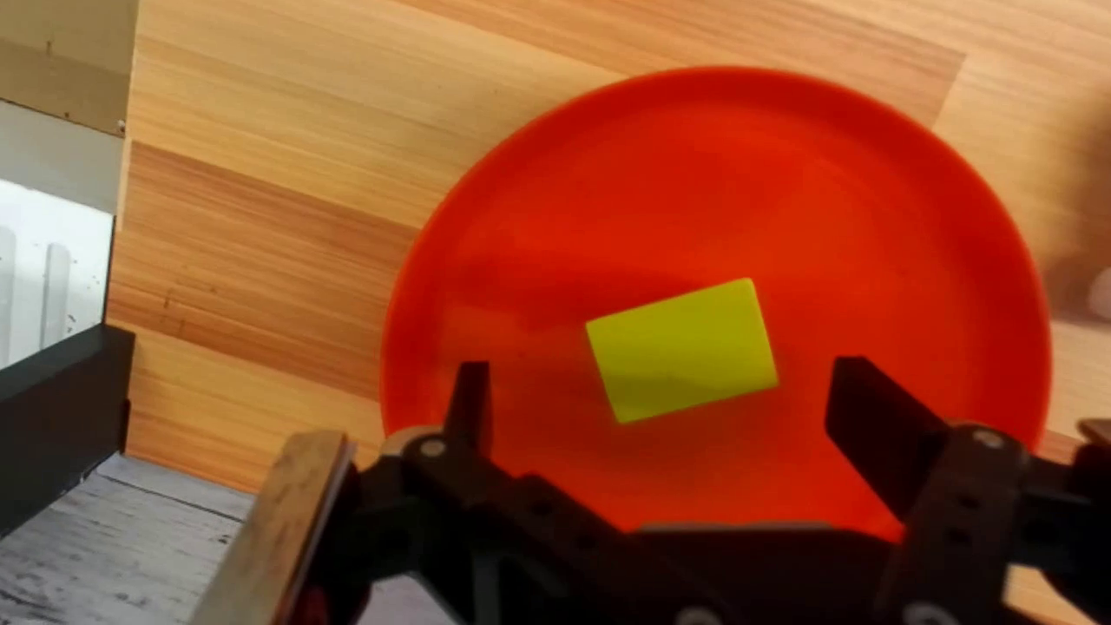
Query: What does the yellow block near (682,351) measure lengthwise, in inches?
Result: 2.0 in.
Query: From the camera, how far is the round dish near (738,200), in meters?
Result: 0.187 m.
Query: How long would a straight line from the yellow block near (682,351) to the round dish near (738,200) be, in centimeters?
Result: 4.7 cm.
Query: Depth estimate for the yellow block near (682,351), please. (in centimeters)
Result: 18.6 cm.
